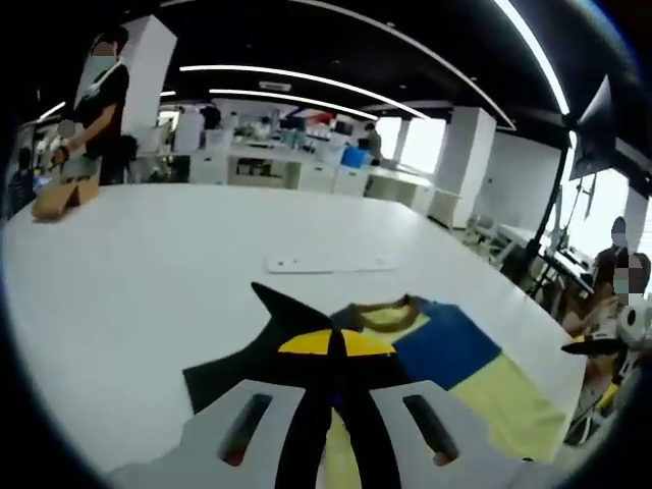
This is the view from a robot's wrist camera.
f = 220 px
Query: The flat white strip near (328, 263) or point (424, 143): which one is farther away from the camera? Answer in a sentence.
Result: Ranking the flat white strip near (328, 263) and point (424, 143) by depth, the farther comes out as point (424, 143).
Query: Which is farther away in this picture, point (324, 191) or point (380, 262)? Answer in a sentence.
Result: As for point (324, 191) and point (380, 262), the farther away is point (324, 191).
Query: Distance from camera to point (399, 128) minus distance to point (356, 213): what is it? Answer in a sentence.
Result: Behind point (356, 213), at a greater camera distance, sits point (399, 128), by 4.71 m.
Query: distance from camera to point (278, 320)? Answer in a sentence.
Result: Seen from the camera, point (278, 320) lies at a depth of 0.29 m.
Query: Guess how far point (379, 120) is from the lens. Answer in a sentence.
Result: The camera sees point (379, 120) at a depth of 6.07 m.
Query: Can you estimate how far point (278, 320) is from the flat white strip near (328, 263)? Answer in a sentence.
Result: The straight-line distance between the flat white strip near (328, 263) and point (278, 320) is 0.19 m.
Query: What distance is there between point (424, 143) and point (324, 191)? Answer in a sentence.
Result: The segment joining point (424, 143) and point (324, 191) has a length of 4.08 m.
